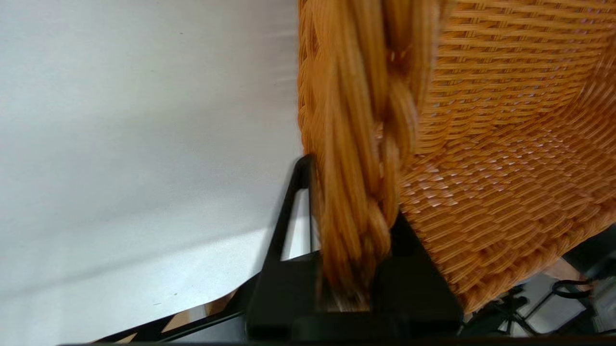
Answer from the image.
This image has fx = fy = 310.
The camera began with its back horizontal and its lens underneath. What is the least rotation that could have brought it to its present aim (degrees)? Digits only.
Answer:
44
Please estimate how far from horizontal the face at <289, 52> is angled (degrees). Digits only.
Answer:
0
